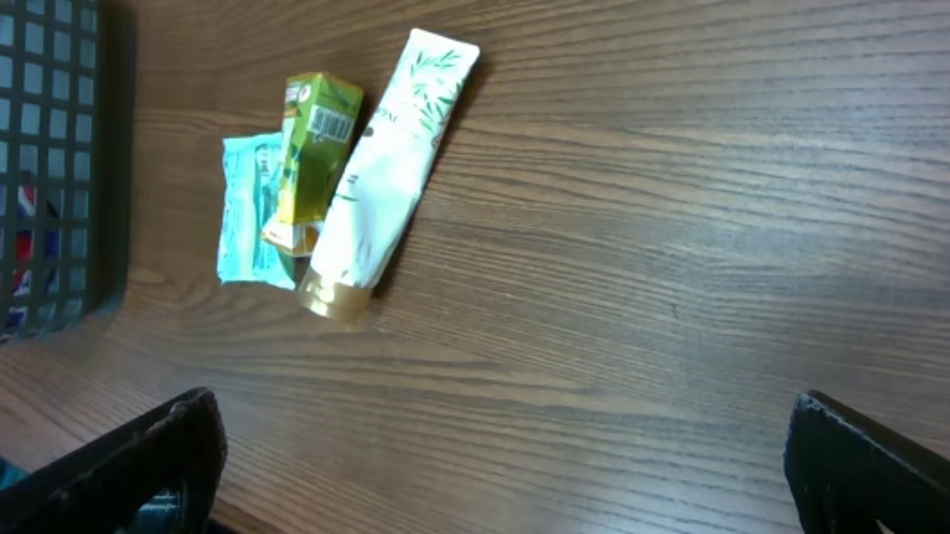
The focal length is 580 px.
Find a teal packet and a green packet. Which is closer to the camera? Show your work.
Teal packet: pixel (248, 263), depth: about 46.8 cm
Green packet: pixel (324, 99), depth: about 41.8 cm
Comparison: 41.8 < 46.8
Answer: green packet
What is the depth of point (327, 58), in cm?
48.6
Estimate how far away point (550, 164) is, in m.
0.388
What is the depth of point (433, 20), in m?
0.438
